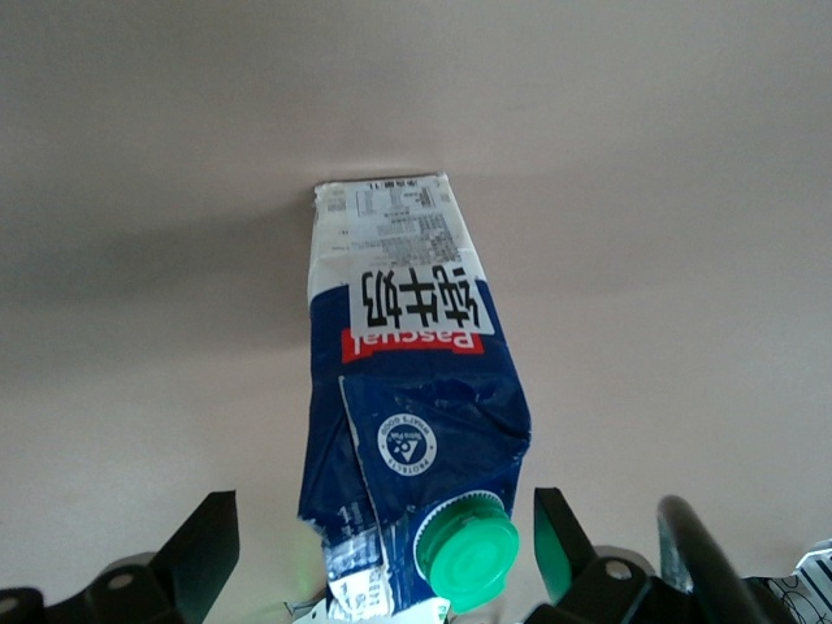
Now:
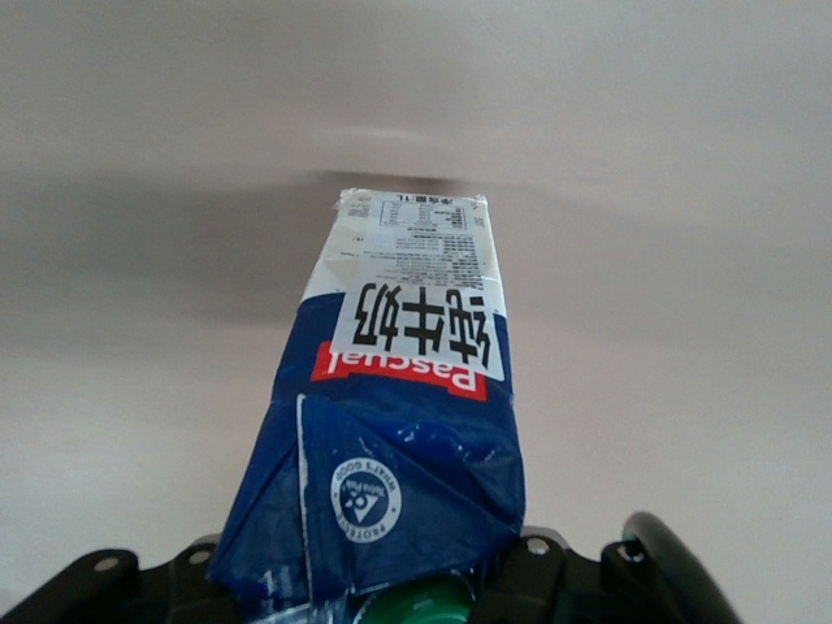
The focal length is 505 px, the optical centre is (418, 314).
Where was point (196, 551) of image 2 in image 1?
on the gripper
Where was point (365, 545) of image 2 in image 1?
moved
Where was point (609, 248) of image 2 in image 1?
[553, 172]
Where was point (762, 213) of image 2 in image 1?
[714, 94]
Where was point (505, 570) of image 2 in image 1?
on the gripper
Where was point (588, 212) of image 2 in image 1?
[520, 138]
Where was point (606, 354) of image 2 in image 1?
[579, 284]
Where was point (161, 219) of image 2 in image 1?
[63, 254]
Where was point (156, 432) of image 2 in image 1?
[141, 465]
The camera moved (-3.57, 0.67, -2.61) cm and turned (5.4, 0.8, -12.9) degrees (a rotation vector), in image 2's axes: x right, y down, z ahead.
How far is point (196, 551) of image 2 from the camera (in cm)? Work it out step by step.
In image 1: it moves with the camera, so can't triangulate
Depth ≈ 10.7 cm
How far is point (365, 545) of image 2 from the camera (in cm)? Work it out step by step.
In image 1: it moved, so can't triangulate
Depth ≈ 10.0 cm
